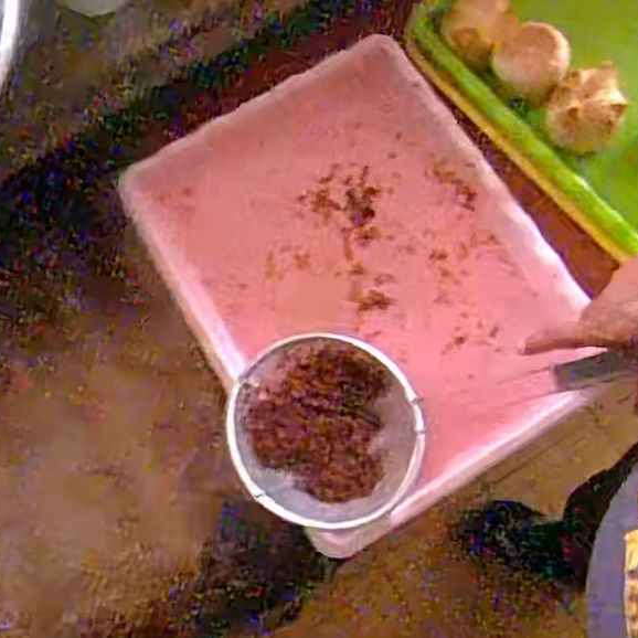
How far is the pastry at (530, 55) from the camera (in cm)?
66.0
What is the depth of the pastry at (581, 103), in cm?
63.9
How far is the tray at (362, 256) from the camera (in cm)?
64.8
